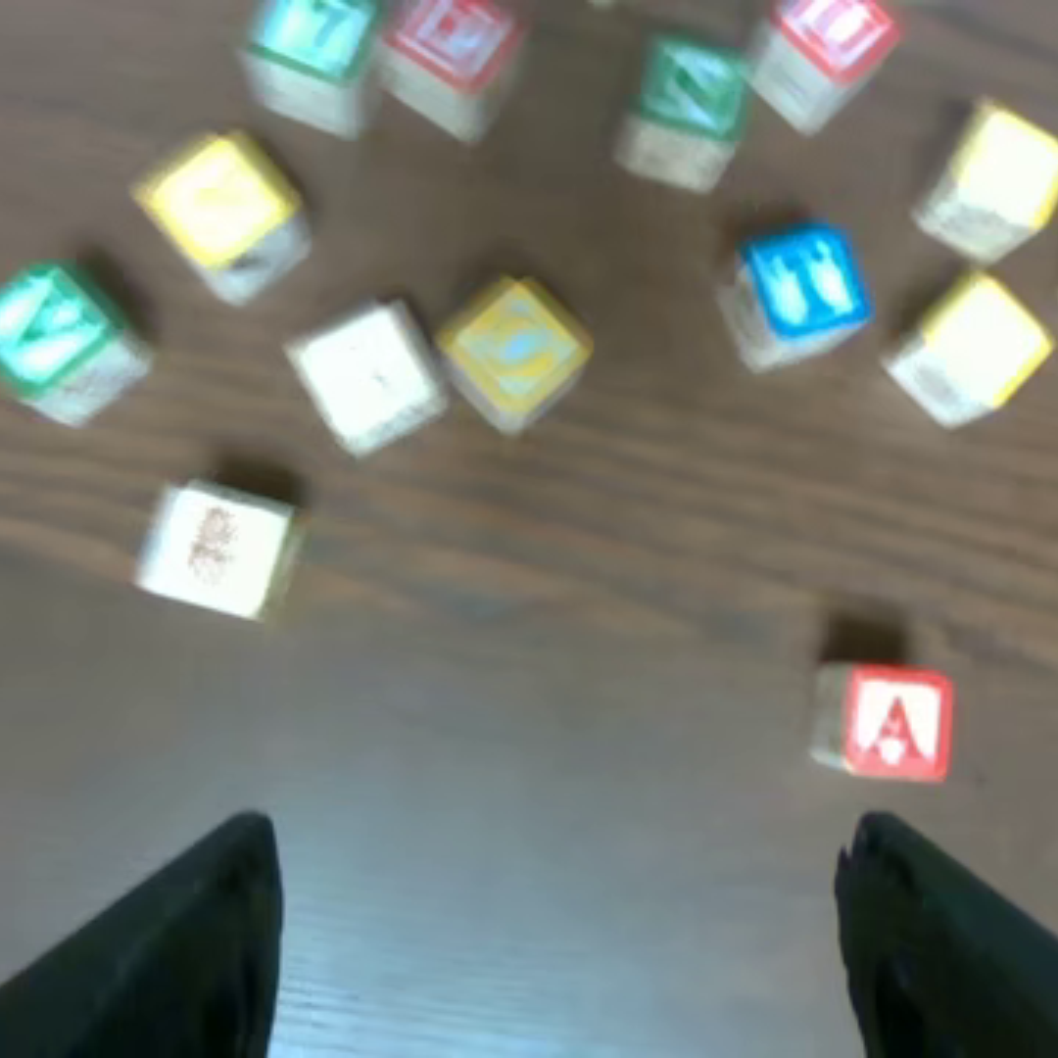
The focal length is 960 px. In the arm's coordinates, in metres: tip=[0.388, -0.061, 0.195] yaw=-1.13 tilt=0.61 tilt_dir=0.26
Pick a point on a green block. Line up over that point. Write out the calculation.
Green block: at (695, 92)
Where the gripper would land: (468, 731)
Offset right in the picture: about 0.063 m
Offset up in the picture: about 0.192 m
Picture right, in the arm's axes = (cos(yaw), sin(yaw)) = (cos(-1.13), sin(-1.13)) = (0.427, -0.904)
Picture up, in the arm's axes = (-sin(yaw), cos(yaw)) = (0.904, 0.427)
Move = offset right * picture right + offset up * picture up = 0.063 * (0.427, -0.904) + 0.192 * (0.904, 0.427) = (0.200, 0.025) m
New position = tip + move = (0.388, -0.061) + (0.200, 0.025) = (0.588, -0.036) m
Distance to move = sqrt(0.200^2 + 0.025^2) = 0.202 m
Lined up before moving (within 0.02 m)? 0.202 >= 0.02, so no
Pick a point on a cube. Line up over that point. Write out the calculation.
Cube: at (48, 333)
Where the gripper would land: (468, 731)
Offset right in the picture: about -0.119 m
Offset up in the picture: about 0.109 m
Picture right, in the arm's axes = (cos(yaw), sin(yaw)) = (cos(-1.13), sin(-1.13)) = (0.427, -0.904)
Picture up, in the arm's axes = (-sin(yaw), cos(yaw)) = (0.904, 0.427)
Move = offset right * picture right + offset up * picture up = -0.119 * (0.427, -0.904) + 0.109 * (0.904, 0.427) = (0.048, 0.154) m
New position = tip + move = (0.388, -0.061) + (0.048, 0.154) = (0.436, 0.093) m
Distance to move = sqrt(0.048^2 + 0.154^2) = 0.161 m
Lined up before moving (within 0.02 m)? 0.161 >= 0.02, so no
